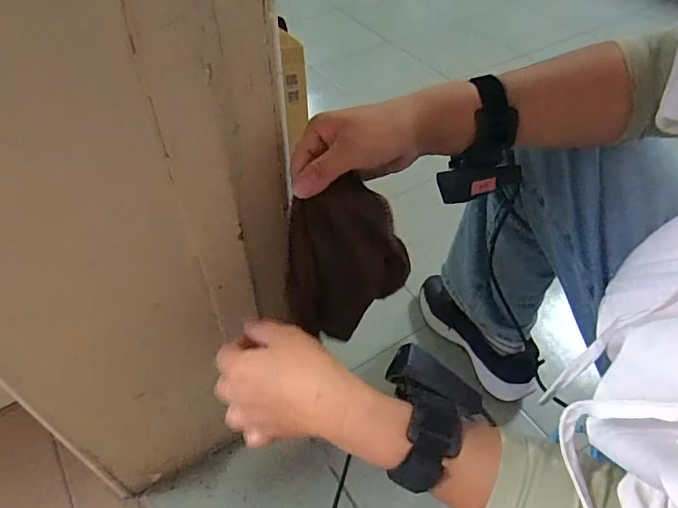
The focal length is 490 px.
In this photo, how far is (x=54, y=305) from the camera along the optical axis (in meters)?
0.39

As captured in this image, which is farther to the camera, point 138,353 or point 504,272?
point 504,272

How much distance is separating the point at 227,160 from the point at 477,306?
1.519ft

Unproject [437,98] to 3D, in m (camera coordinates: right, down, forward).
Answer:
(0.077, -0.123, 0.386)

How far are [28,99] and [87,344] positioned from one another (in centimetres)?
23.0

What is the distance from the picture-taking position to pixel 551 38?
173.6 cm

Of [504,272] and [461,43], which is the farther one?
[461,43]

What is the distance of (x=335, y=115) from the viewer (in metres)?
0.37

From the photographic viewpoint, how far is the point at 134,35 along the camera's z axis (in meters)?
0.29

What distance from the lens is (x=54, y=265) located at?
0.37m

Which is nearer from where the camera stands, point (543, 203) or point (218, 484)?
point (543, 203)

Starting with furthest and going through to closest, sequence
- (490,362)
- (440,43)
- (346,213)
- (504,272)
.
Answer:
1. (440,43)
2. (490,362)
3. (504,272)
4. (346,213)

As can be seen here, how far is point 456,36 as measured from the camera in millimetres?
1680

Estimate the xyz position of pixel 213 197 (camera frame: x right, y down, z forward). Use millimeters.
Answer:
(-104, -47, 409)

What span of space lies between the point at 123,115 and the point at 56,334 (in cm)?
20.3

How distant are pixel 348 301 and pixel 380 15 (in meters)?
1.64

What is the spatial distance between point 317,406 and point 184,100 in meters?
0.23

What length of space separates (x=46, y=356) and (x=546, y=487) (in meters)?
0.40

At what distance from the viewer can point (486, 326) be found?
28.78 inches

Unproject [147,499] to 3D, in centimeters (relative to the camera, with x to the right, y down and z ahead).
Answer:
(-25.8, 33.2, 66.4)

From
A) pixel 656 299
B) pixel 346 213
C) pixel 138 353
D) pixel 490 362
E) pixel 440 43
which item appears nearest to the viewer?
pixel 656 299

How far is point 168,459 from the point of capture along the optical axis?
648mm

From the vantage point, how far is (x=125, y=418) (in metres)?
0.54
